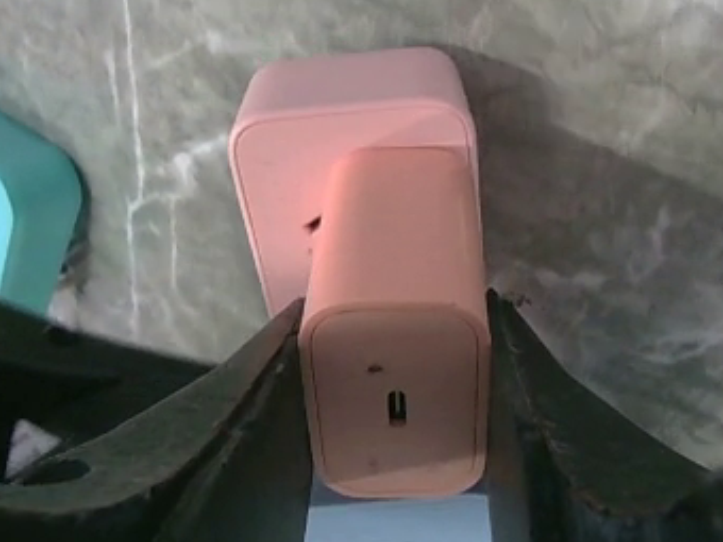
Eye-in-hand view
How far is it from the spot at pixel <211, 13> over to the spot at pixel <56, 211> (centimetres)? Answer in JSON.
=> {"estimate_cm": 17.6}
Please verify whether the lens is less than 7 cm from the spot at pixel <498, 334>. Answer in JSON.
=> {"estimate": false}
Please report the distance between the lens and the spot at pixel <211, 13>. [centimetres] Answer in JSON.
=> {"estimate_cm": 22.2}
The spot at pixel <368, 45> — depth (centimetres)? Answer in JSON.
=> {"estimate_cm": 18.1}
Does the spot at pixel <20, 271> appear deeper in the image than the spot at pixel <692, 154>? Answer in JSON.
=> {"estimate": true}
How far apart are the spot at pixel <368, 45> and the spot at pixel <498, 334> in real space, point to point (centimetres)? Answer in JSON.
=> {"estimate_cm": 7.9}
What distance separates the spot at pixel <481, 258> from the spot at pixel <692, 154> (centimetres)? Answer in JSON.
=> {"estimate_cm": 4.0}
